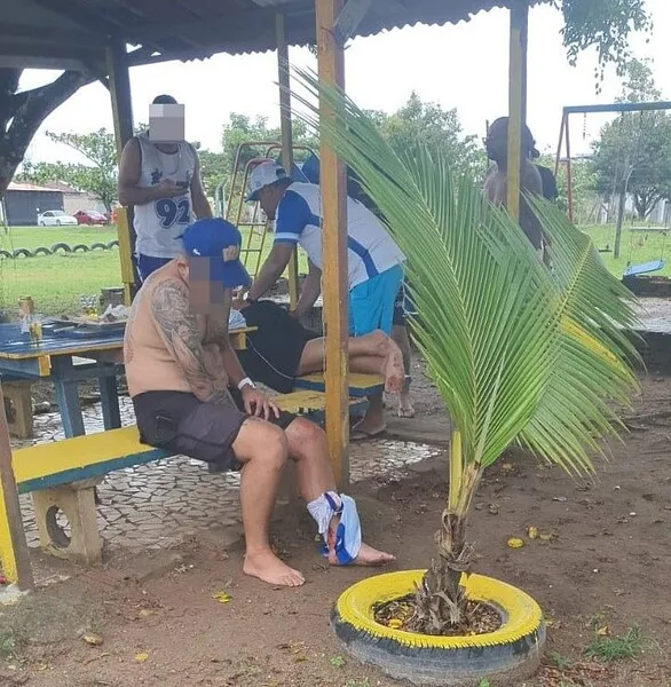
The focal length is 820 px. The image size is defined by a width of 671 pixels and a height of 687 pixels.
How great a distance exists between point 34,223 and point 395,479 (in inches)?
1545

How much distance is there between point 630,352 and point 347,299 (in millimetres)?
1470

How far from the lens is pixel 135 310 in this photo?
11.0 feet

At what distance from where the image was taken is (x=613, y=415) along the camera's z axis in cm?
239

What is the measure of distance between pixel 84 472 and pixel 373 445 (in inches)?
92.8

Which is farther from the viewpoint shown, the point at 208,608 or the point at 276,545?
the point at 276,545

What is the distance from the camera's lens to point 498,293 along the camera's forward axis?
231cm

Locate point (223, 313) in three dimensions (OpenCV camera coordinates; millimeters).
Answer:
(-471, -128, 3482)

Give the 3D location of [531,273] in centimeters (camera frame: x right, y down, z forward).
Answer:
(58, -21, 244)

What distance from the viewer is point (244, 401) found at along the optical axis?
12.1 feet

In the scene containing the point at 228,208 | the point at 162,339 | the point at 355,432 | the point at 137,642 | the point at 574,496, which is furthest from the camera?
the point at 228,208

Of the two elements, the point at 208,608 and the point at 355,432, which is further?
the point at 355,432

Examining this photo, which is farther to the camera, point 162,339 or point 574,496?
point 574,496

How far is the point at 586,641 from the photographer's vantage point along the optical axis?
2785 millimetres

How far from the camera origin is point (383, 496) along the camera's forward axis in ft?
14.0

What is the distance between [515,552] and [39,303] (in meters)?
9.94

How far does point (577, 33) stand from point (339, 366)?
4.89 metres

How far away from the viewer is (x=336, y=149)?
7.75 ft

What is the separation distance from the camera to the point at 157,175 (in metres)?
5.21

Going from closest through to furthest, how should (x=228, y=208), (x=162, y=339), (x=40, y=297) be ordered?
1. (x=162, y=339)
2. (x=228, y=208)
3. (x=40, y=297)

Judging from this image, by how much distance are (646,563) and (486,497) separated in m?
1.04

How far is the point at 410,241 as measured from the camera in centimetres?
230

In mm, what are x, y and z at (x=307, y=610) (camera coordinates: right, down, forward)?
(-102, 973, 3000)
